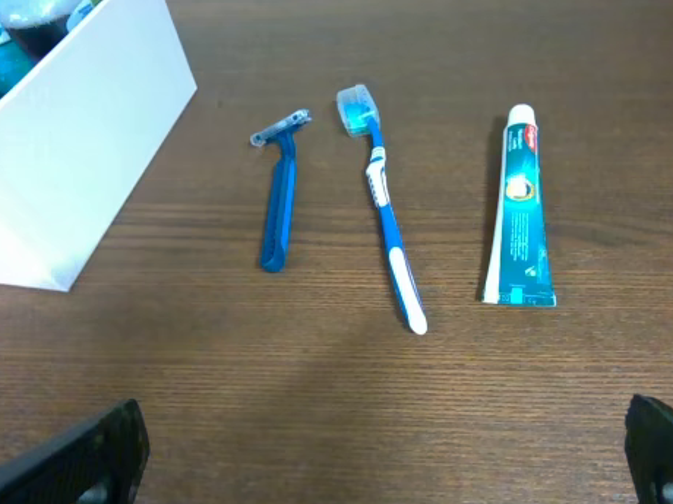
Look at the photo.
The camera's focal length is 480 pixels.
Q1. For the blue toothbrush at (357, 108), give the up-or-down offset from the gripper's boresight in the wrist image. Reply in plain English.
A1. The vertical component of the blue toothbrush at (357, 108)'s offset from the gripper axis, in the wrist image, is 25 mm up.

Q2. Ignoring left-right and up-down, how far ahead of the fingers along the approach axis is the blue razor at (280, 132)? Reply in plain English.
A2. Counting only the direction the gripper points, the blue razor at (280, 132) is ahead of the jaw tips by 262 mm.

Q3. how far the teal-and-white toothpaste tube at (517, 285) from gripper fingers
Reply in plain English.
A3. The teal-and-white toothpaste tube sits 166 mm from the gripper's fingertips.

Q4. Operator check: the blue razor at (280, 132) left or right of TCP? Reply in plain English.
A4. The blue razor at (280, 132) is positioned to the gripper's left.

Q5. fingertips to the blue toothbrush at (357, 108), forward component along the tool axis only? Reply in plain English.
A5. The along-axis distance from the fingertips to the blue toothbrush at (357, 108) works out to 268 mm.

Q6. What lateral offset separates the blue toothbrush at (357, 108) from the gripper's fingertips? Reply in plain English.
A6. The left/right displacement of the blue toothbrush at (357, 108) relative to the tool tip is 14 mm to the left.

Q7. In this wrist-cam shot, should you move up or down to point straight at the blue razor at (280, 132)? Reply in plain English.
A7. From the wrist cam's viewpoint, getting the tool on the blue razor at (280, 132) means going up.

